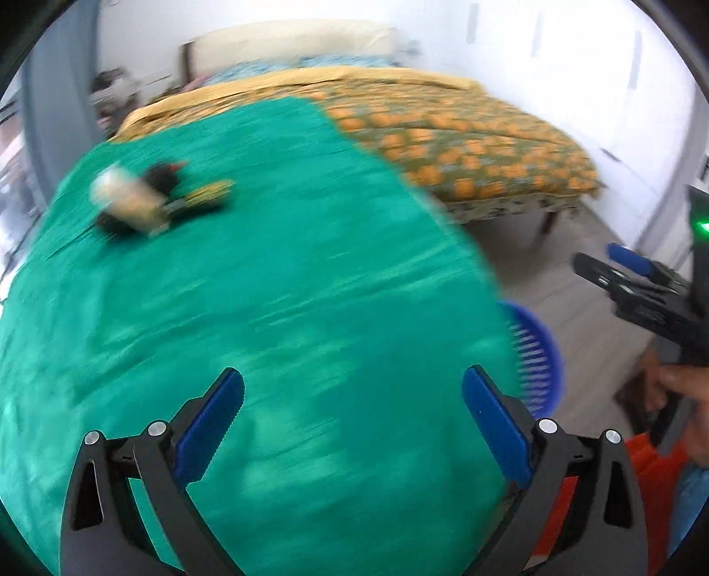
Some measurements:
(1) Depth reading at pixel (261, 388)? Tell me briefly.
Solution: It's roughly 5.2 inches from the lens.
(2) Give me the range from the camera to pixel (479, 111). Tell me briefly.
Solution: Around 26.2 inches.
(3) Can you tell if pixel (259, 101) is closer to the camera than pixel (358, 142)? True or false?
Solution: False.
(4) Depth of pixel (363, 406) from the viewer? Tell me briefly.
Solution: That's 5.1 inches.
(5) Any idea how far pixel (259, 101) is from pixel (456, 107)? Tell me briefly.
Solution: ~23.6 inches
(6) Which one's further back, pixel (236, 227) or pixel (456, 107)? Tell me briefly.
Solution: That's pixel (456, 107).
